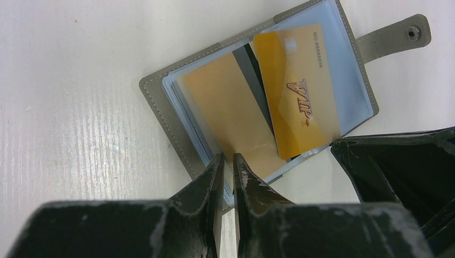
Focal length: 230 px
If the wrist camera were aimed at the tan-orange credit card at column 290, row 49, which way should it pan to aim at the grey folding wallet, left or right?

Right

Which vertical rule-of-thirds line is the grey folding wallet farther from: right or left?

Left

